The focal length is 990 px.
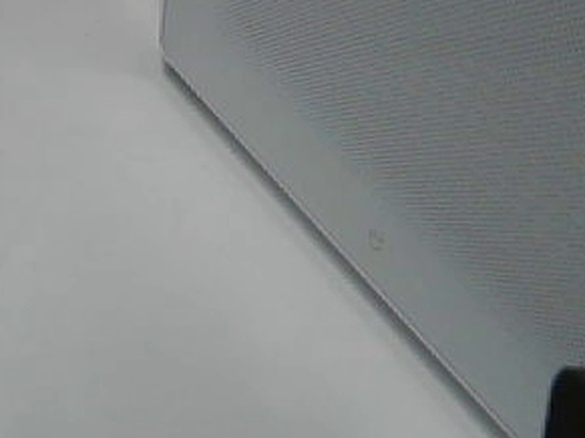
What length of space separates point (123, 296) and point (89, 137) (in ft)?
0.338

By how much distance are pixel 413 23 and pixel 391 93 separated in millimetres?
32

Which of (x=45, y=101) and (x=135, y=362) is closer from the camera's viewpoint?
(x=135, y=362)

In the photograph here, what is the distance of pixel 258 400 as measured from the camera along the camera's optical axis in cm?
41.3

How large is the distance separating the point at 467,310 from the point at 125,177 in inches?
7.05

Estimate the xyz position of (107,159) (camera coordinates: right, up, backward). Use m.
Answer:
(-0.092, 0.030, -0.492)

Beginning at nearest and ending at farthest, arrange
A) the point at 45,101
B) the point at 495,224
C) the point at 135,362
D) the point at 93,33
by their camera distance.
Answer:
the point at 495,224
the point at 135,362
the point at 45,101
the point at 93,33

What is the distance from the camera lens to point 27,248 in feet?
1.464

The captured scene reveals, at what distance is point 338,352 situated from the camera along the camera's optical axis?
0.436m

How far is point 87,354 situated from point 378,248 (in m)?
0.135

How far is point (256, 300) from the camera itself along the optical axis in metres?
0.448

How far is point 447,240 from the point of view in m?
0.399

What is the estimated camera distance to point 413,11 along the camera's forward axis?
14.50 inches

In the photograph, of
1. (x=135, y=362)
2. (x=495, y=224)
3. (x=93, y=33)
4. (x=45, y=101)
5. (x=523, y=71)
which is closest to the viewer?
(x=523, y=71)

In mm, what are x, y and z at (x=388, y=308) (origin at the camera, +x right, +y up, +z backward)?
(43, -41, -457)

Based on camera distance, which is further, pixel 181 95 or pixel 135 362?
pixel 181 95

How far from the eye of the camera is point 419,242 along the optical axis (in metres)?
0.417

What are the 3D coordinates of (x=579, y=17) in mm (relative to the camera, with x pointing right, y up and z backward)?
(84, 60, -314)

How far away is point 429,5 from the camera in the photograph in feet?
1.185

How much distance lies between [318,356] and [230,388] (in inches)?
1.70

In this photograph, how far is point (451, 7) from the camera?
13.90 inches

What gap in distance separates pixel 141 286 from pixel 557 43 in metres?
0.208

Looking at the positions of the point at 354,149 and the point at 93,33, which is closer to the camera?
the point at 354,149
